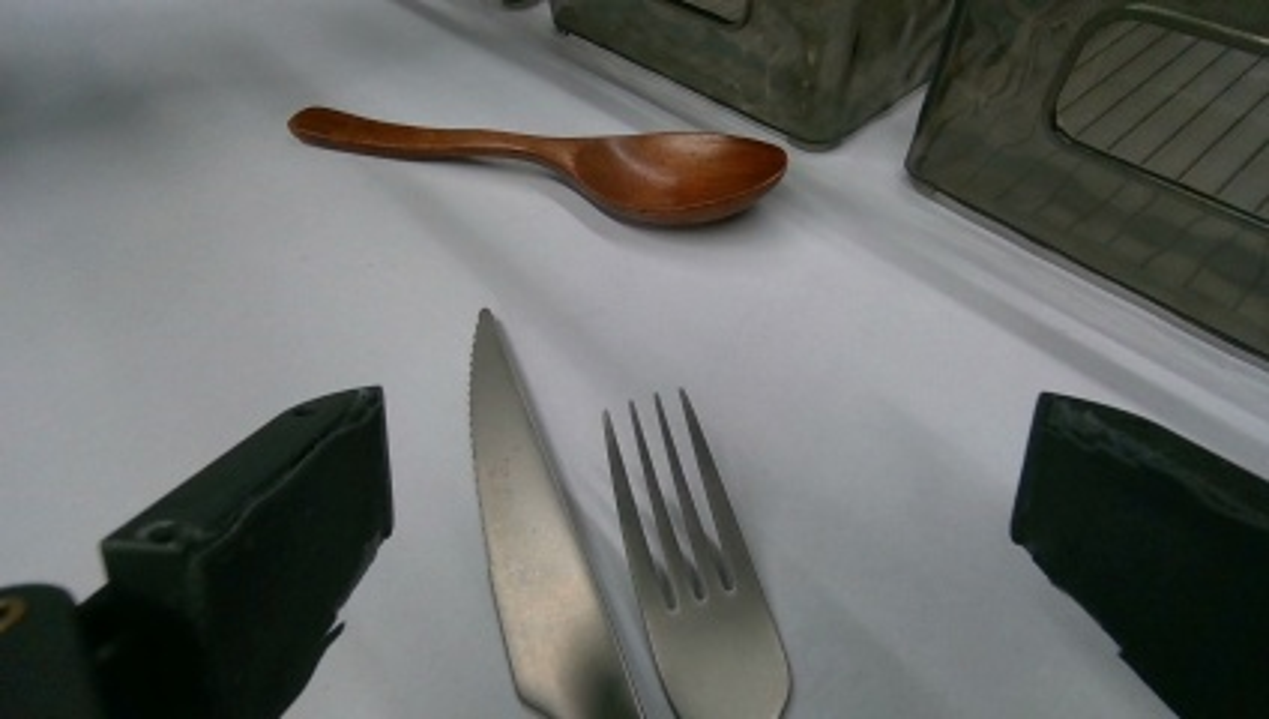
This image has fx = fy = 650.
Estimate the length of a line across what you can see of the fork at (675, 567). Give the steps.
Real span ≈ 2.3 cm
Endpoints: (634, 580), (743, 548)
Span in pixels = √((743 − 634)² + (580 − 548)²) = 114 px
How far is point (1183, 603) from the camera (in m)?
0.065
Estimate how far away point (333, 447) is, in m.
0.068
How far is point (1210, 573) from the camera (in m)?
0.062
